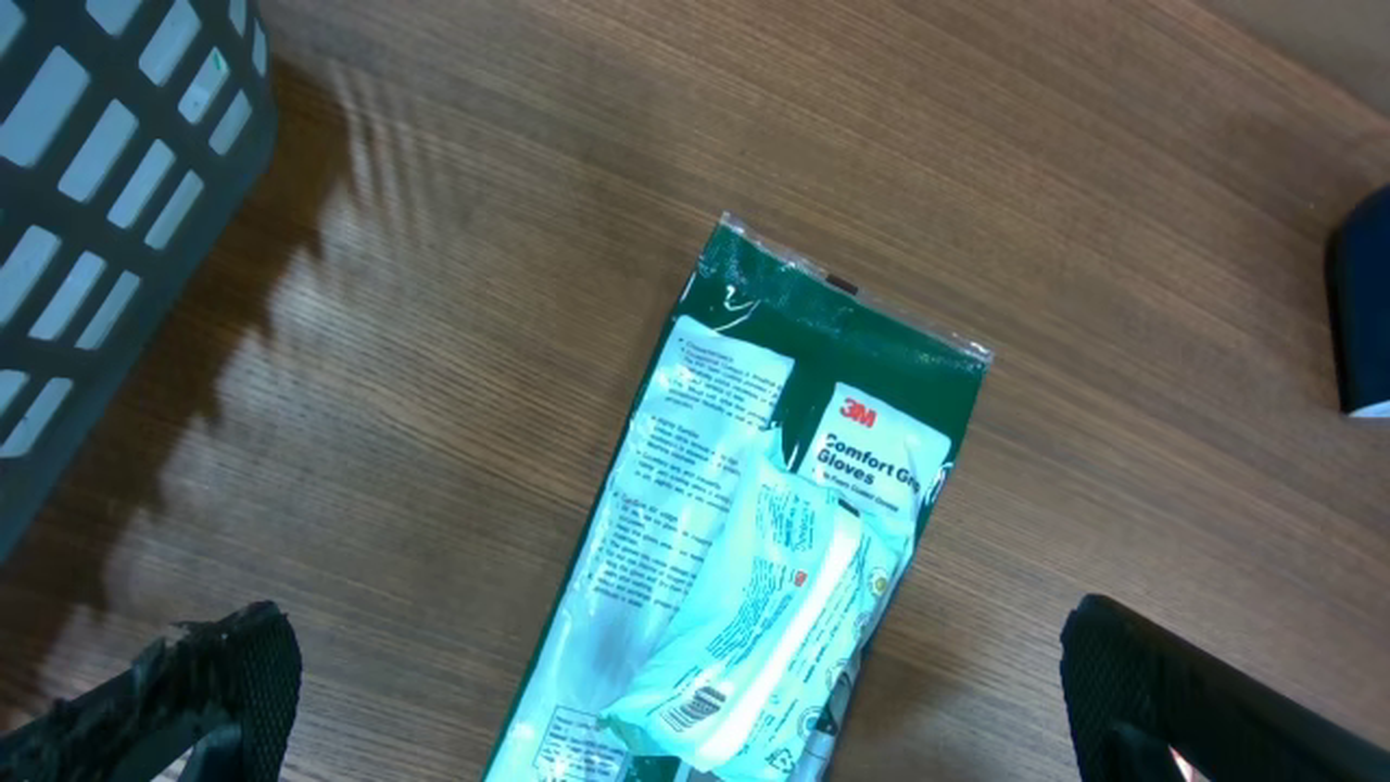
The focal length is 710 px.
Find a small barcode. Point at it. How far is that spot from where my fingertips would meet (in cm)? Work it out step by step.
Where the fingertips would meet: pixel (688, 641), depth: about 9.5 cm
Small barcode: pixel (702, 707), depth: about 23.8 cm
Forward = object depth - fingertip depth = 23.8 - 9.5 = 14.3 cm
Right of the fingertips: about 0.3 cm
Down from the fingertips: about 7.3 cm
Straight-line distance = sqrt(forward^2 + right^2 + down^2) = sqrt(14.3^2 + 0.3^2 + 7.3^2) = 16.1 cm
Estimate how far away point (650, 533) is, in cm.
27.4
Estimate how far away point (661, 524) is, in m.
0.276
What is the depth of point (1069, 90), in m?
0.360
